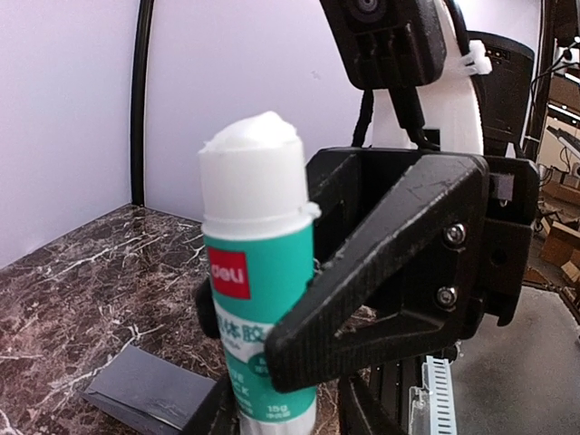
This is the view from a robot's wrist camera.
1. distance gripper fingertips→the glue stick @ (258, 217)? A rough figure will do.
Measured at the fingertips, my distance to the glue stick is 7 cm.
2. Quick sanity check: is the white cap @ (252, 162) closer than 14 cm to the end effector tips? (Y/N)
Y.
